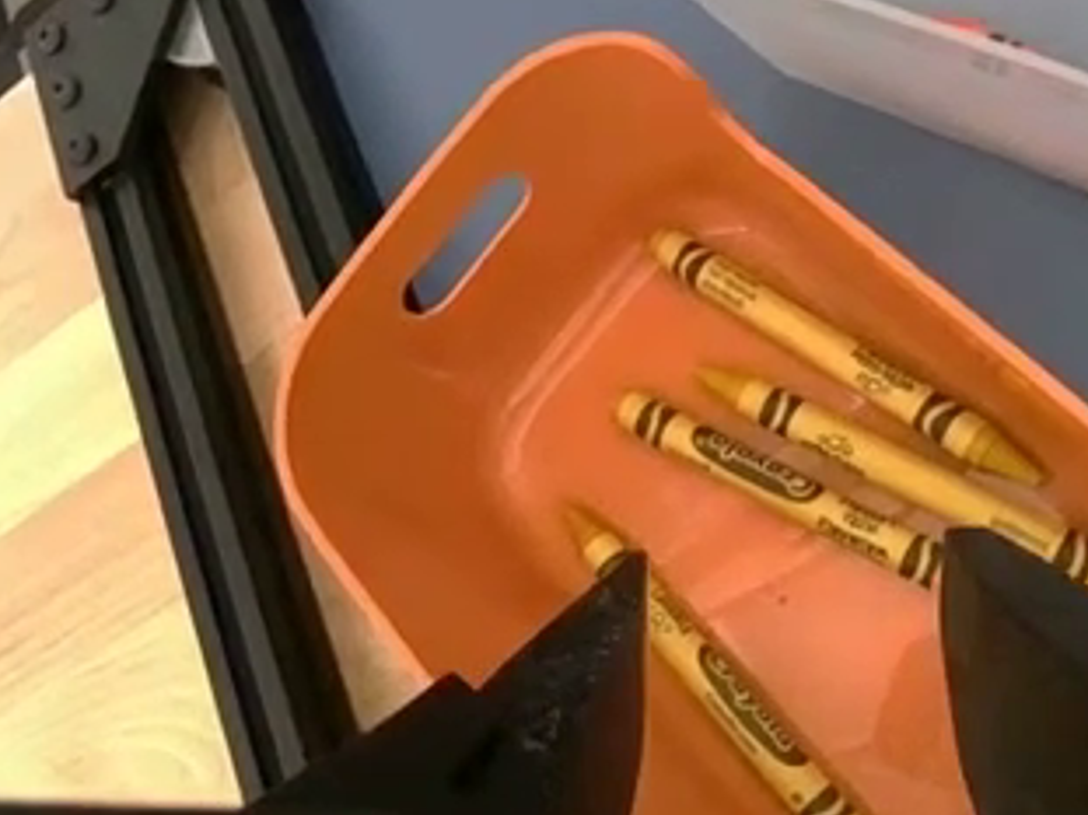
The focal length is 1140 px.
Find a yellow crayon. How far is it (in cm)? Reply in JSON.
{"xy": [942, 421], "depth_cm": 21.0}
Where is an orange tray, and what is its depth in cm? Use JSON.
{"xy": [446, 414], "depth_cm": 23.9}
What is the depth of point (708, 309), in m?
0.24
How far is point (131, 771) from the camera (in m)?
0.29
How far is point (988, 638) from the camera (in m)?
0.09
